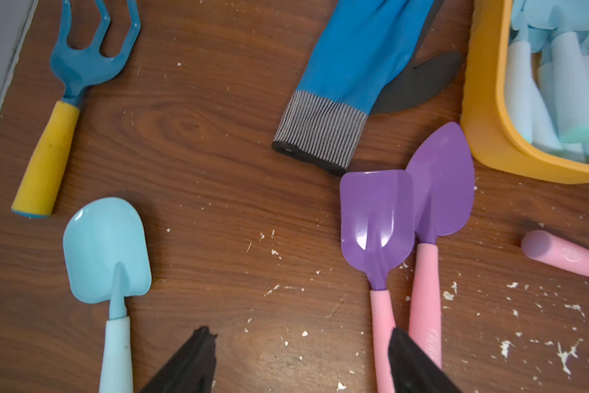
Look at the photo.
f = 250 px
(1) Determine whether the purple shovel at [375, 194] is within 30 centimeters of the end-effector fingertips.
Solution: Yes.
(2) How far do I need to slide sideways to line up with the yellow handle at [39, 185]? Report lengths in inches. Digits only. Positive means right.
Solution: -9.2
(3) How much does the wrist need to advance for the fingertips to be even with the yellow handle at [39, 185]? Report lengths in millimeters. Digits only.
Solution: 139
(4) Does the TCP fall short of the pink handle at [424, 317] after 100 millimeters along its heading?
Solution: No.
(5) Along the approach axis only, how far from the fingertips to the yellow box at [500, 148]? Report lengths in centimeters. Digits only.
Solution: 14.0
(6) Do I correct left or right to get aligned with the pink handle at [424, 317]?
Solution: right
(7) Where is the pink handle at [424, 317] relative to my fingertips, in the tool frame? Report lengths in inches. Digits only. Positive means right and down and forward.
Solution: [4.2, 3.6, 3.0]
